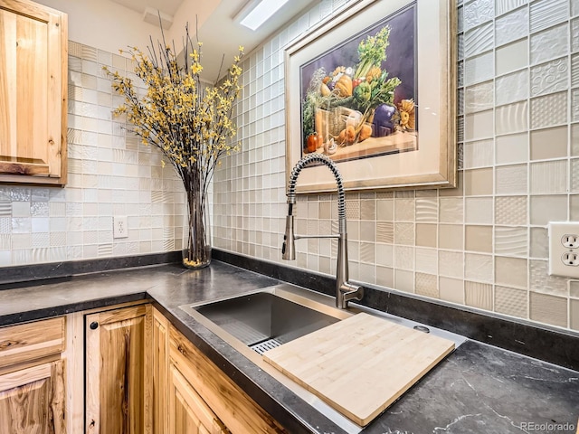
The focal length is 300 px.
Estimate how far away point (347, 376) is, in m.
0.610
